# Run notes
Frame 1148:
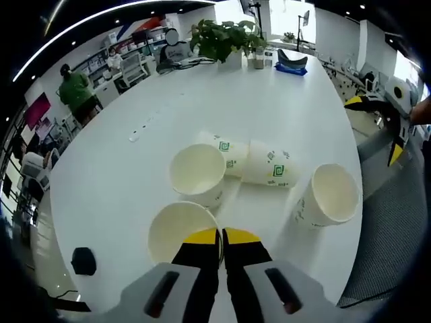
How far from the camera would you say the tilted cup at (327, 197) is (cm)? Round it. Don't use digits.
fourteen centimetres
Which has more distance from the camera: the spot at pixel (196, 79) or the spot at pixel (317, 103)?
the spot at pixel (196, 79)
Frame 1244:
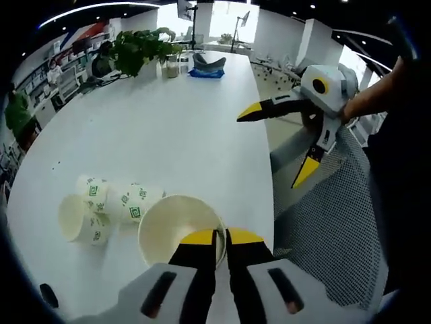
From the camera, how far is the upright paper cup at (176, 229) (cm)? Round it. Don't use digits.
twelve centimetres
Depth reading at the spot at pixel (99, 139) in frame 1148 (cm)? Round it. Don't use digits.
forty-one centimetres
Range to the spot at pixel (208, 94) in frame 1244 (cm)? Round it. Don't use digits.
fifty centimetres
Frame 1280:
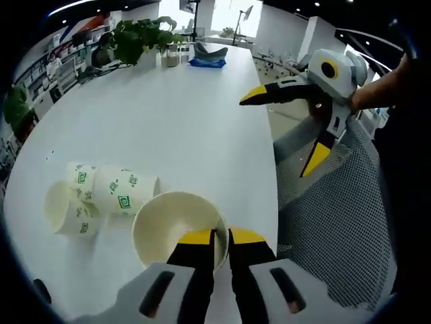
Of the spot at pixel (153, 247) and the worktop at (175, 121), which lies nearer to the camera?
the spot at pixel (153, 247)
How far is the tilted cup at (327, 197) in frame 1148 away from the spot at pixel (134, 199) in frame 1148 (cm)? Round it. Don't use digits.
thirty-two centimetres
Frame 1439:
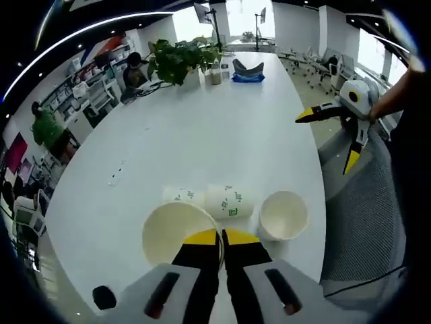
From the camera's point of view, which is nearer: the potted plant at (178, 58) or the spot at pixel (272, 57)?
the potted plant at (178, 58)
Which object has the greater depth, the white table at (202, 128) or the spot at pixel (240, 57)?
the spot at pixel (240, 57)
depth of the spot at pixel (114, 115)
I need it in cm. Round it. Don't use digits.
seventy-one centimetres
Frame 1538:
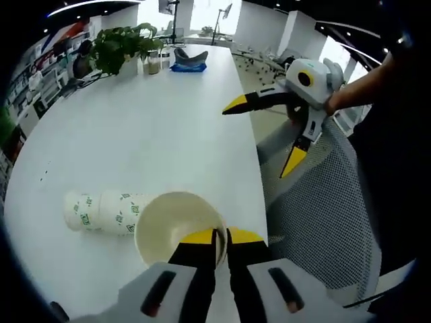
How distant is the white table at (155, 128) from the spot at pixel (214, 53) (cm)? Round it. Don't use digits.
one hundred fifteen centimetres
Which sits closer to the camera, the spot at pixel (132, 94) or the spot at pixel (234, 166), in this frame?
the spot at pixel (234, 166)
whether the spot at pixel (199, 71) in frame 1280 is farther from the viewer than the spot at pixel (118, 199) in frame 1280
yes
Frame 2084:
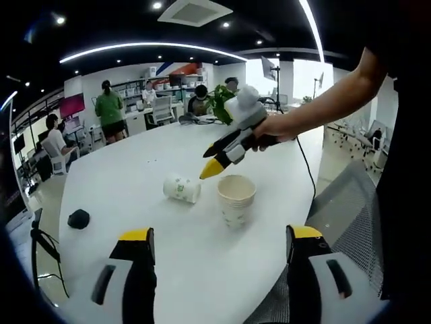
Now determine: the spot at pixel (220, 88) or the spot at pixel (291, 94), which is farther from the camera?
the spot at pixel (291, 94)
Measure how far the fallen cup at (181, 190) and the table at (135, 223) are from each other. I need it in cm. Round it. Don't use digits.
fifteen centimetres
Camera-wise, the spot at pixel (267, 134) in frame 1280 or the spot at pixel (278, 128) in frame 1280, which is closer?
the spot at pixel (267, 134) in frame 1280
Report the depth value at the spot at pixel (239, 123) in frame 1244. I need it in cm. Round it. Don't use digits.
forty centimetres
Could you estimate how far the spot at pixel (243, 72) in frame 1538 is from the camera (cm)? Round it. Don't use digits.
two hundred ninety-eight centimetres
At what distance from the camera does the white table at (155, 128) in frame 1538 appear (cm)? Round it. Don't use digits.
thirty-three centimetres
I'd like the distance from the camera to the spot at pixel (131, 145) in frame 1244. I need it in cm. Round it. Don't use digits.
thirty centimetres
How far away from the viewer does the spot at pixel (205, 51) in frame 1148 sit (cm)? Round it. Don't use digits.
fifty-seven centimetres
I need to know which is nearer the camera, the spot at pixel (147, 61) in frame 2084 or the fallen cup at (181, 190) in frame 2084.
the fallen cup at (181, 190) in frame 2084
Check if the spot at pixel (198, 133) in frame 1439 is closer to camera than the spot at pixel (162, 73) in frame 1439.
yes
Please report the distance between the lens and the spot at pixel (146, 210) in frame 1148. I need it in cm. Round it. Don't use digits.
twenty-two centimetres
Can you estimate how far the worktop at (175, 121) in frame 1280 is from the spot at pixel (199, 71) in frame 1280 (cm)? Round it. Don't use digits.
thirty-eight centimetres
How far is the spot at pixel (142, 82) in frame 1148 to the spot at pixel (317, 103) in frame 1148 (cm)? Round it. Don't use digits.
one hundred two centimetres
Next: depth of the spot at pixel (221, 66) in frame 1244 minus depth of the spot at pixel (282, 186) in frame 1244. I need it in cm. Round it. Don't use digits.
thirty-one centimetres
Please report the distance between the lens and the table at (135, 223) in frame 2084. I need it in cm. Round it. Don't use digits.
thirty centimetres
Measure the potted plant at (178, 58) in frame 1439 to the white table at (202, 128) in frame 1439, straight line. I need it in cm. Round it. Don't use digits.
thirty-eight centimetres
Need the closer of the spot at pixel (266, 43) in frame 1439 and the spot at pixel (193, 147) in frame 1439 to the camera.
the spot at pixel (193, 147) in frame 1439
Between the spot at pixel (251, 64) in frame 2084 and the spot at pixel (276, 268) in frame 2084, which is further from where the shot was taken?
the spot at pixel (251, 64) in frame 2084
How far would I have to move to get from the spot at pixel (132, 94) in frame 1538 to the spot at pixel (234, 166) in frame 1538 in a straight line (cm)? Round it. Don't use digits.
forty-five centimetres
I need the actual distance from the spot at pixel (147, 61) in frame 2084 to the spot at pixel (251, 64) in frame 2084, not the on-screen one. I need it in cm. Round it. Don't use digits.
four hundred thirty-seven centimetres
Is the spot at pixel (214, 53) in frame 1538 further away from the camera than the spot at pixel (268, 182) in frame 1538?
yes
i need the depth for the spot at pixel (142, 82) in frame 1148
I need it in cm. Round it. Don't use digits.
seventy-eight centimetres
